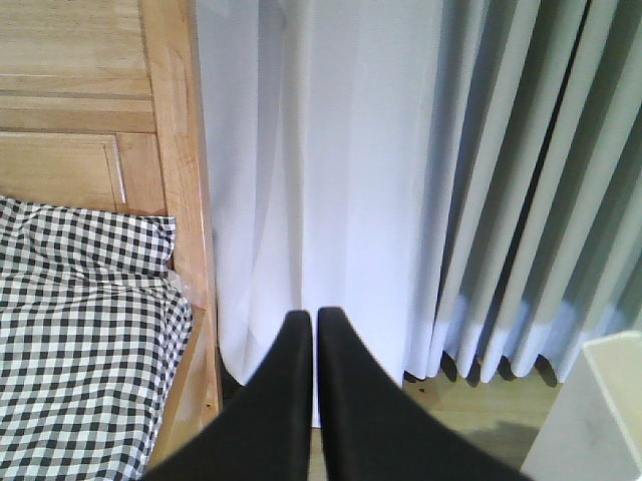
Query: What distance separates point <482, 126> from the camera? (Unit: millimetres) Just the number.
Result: 985
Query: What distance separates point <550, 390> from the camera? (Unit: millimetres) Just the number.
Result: 1342
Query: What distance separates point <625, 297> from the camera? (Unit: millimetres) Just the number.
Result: 1259
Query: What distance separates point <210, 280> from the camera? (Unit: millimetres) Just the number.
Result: 942
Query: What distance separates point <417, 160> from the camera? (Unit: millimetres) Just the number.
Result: 910
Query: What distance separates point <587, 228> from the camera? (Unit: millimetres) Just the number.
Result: 1125
